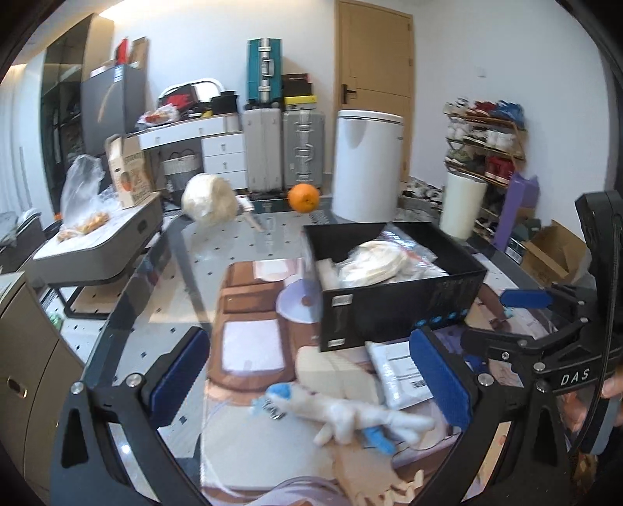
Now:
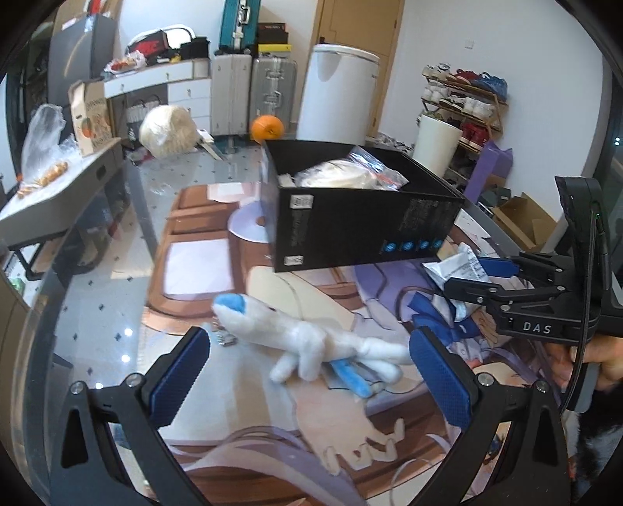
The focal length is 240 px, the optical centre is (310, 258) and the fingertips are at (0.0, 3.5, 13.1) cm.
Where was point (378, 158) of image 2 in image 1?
[408, 234]
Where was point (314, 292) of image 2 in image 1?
[354, 369]
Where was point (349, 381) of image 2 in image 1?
[378, 443]
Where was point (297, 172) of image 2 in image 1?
[336, 260]
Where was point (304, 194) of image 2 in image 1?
[344, 294]
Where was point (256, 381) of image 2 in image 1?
[302, 444]
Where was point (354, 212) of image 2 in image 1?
[387, 302]
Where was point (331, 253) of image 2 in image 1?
[369, 334]
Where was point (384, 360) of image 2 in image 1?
[406, 428]
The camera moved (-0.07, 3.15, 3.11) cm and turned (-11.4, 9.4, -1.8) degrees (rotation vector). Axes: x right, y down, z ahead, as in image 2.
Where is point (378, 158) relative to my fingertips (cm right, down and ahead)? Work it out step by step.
Match in image 1: (408, 234)
Lens distortion: too large to triangulate
Depth by eye ≈ 26.3 cm
Right of the camera ≈ 8.2 cm
Down from the camera ≈ -12.1 cm
From the fingertips = (right, down, depth) - fingertips = (8.2, -12.1, 26.3) - (0.0, 3.5, 13.1) = (8.2, -15.6, 13.2) cm
Between the fingers? no
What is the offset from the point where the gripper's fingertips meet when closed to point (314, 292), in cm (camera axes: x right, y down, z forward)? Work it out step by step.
Match in image 1: (354, 369)
Lens distortion: too large to triangulate
Depth by eye ≈ 17.8 cm
Right of the camera = (x - centre x) × depth / focal length = (314 - 310) × 17.8 / 240 = 0.3 cm
Down from the camera = (y - centre y) × depth / focal length = (292 - 258) × 17.8 / 240 = 2.5 cm
From the fingertips = (right, down, depth) - fingertips = (0.3, 2.5, 17.8) - (0.0, 3.5, 13.1) = (0.3, -1.0, 4.7) cm
Between the fingers? no
